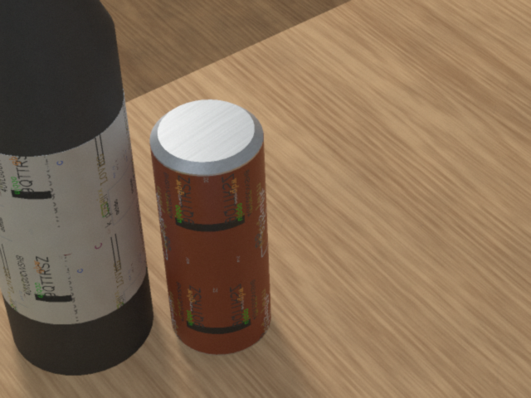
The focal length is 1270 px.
Prompt: What is the distance between the camera and the can at x=213, y=225? Measure in inches.
Response: Approx. 23.3 in.

Prompt: What depth does the camera see the surface at x=177, y=195 at? Measure in inches.
Response: Approx. 23.0 in.

Prompt: For the log: distance between the surface at x=34, y=232 and the can at x=213, y=225? Measure in inches.
Response: Approx. 3.3 in.

Prompt: Measure how far the surface at x=200, y=201 and the surface at x=243, y=312 are from each other. Measure in inches.
Response: Approx. 3.2 in.

Prompt: Please report the distance between the lens and the surface at x=216, y=130. Measure in inches.
Response: Approx. 23.1 in.

Prompt: Looking at this photo, what's the depth of the surface at x=230, y=107? Measure in inches.
Response: Approx. 23.6 in.

